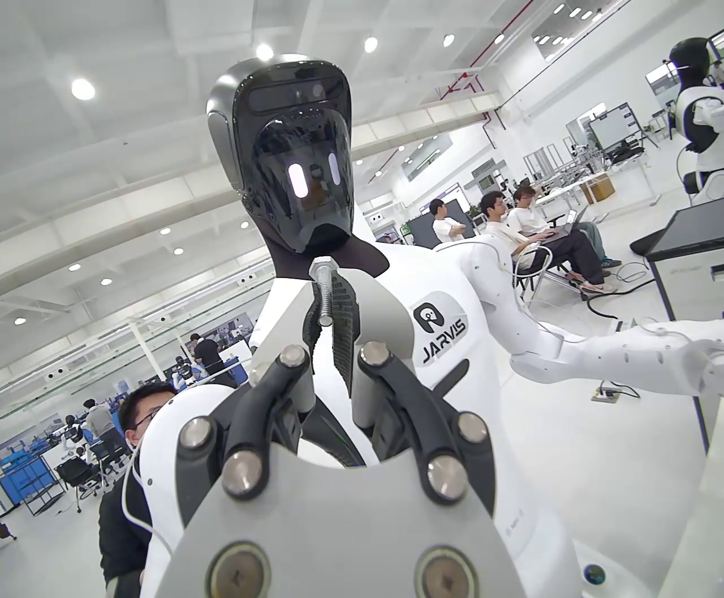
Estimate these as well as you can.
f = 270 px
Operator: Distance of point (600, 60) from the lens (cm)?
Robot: 395.4 cm
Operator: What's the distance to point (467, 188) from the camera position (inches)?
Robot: 241.1 in
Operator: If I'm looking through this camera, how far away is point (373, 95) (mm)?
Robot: 4754 mm
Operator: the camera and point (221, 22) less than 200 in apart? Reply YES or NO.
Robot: YES
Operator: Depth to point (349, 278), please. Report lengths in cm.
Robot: 11.8 cm
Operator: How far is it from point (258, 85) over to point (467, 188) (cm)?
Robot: 687.1 cm
